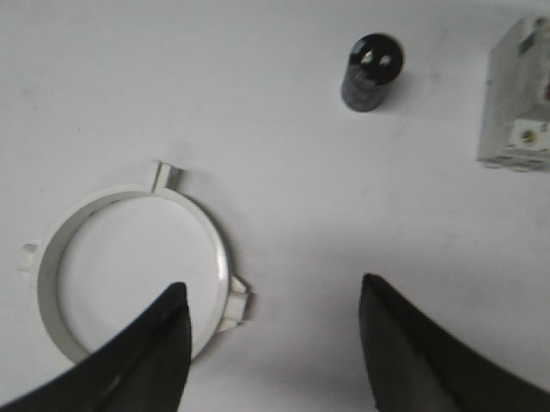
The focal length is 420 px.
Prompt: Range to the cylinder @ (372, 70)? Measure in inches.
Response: approx. 9.2 in

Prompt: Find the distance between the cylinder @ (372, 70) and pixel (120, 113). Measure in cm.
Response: approx. 16.7 cm

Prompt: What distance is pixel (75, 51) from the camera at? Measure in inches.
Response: approx. 11.6 in

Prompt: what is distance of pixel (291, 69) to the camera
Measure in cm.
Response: approx. 28.7 cm

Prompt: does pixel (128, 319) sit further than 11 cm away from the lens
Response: yes

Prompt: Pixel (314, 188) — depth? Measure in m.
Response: approx. 0.276 m

